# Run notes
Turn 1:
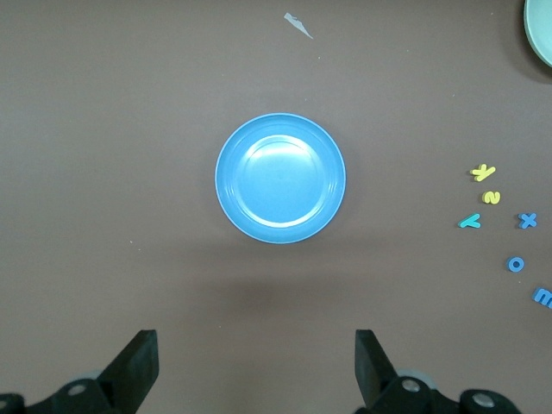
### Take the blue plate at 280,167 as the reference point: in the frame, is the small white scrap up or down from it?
up

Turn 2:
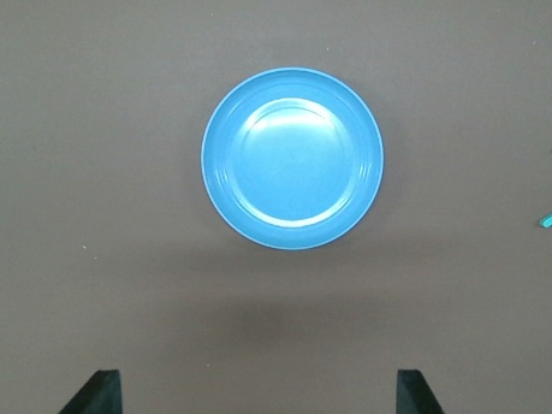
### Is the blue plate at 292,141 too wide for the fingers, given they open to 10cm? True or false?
True.

